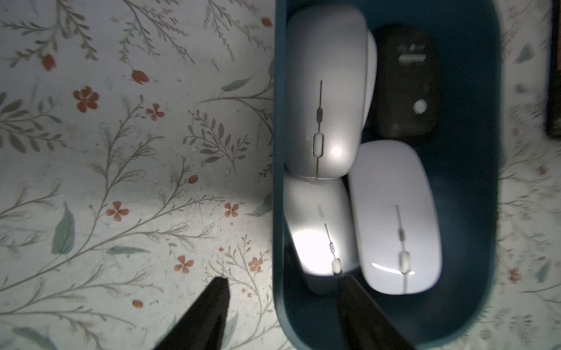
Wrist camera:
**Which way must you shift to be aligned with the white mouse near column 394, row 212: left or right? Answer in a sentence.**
To bring the tool in line with the white mouse near column 394, row 212, nudge it right.

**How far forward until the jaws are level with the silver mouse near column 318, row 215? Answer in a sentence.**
Along the gripper's pointing direction, the silver mouse near column 318, row 215 lies ahead of the fingertips by 0.061 m.

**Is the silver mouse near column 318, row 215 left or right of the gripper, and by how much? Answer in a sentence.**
The left/right displacement of the silver mouse near column 318, row 215 relative to the tool tip is 0.030 m right.

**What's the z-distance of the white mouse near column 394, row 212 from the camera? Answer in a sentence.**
The camera is separated from the white mouse near column 394, row 212 by 0.147 m.

